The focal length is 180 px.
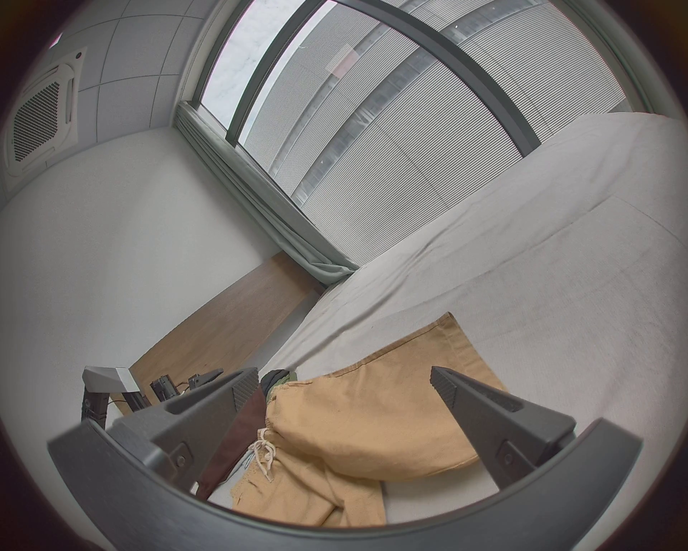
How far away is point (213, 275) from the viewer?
102.4 cm

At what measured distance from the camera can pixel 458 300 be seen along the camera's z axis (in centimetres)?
30.0

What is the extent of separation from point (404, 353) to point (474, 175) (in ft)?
3.330

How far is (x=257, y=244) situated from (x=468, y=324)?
1.401 meters

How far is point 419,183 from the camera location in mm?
914

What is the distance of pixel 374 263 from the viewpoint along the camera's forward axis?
105.2cm

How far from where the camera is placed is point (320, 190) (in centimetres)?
117.5

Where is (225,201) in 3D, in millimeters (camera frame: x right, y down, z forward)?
(-955, -610, 1291)

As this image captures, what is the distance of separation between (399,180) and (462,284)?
84.2 centimetres

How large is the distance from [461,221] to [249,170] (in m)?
1.392

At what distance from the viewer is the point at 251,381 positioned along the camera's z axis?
0.279 feet

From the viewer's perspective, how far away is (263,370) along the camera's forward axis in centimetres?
80.2

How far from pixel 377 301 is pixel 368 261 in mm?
719

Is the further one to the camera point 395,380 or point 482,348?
point 395,380

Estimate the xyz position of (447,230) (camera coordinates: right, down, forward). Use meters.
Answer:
(0.382, -0.172, 0.618)

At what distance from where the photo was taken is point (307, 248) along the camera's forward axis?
4.261 ft

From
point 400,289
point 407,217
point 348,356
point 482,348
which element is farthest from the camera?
point 407,217

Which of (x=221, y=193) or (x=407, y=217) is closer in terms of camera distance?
(x=407, y=217)

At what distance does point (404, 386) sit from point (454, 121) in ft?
3.784

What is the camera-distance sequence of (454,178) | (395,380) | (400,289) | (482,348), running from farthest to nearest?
(454,178)
(400,289)
(395,380)
(482,348)

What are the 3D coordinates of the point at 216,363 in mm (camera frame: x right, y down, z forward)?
(-659, 449, 791)

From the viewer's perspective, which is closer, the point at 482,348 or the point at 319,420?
the point at 482,348

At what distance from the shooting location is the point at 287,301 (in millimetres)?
1246
